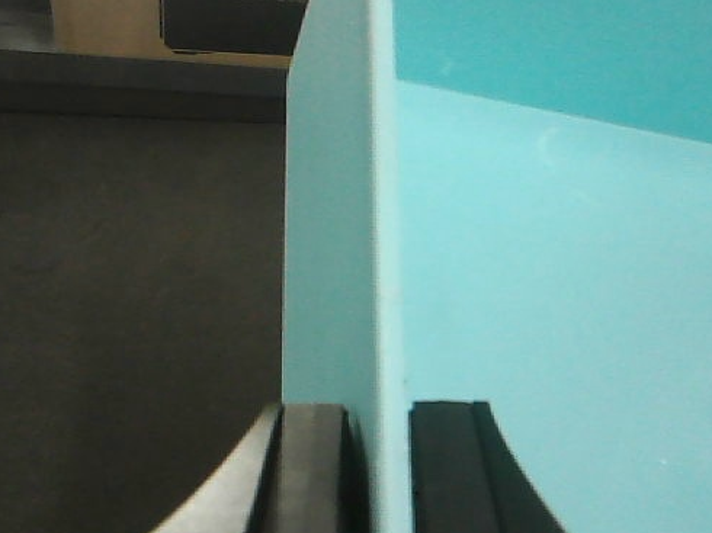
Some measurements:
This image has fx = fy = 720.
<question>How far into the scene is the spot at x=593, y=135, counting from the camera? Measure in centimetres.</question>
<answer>The camera is 26.0 cm from the spot at x=593, y=135.</answer>
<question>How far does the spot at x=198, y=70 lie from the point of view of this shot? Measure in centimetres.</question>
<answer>Looks like 81.6 cm.</answer>
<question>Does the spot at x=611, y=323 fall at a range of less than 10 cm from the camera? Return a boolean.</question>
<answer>False</answer>
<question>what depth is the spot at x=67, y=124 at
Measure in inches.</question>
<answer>Looks like 32.4 in.</answer>
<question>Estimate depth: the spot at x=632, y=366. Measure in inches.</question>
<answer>About 9.2 in.</answer>
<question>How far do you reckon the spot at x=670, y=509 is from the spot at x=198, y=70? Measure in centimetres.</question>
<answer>approx 71.8 cm</answer>
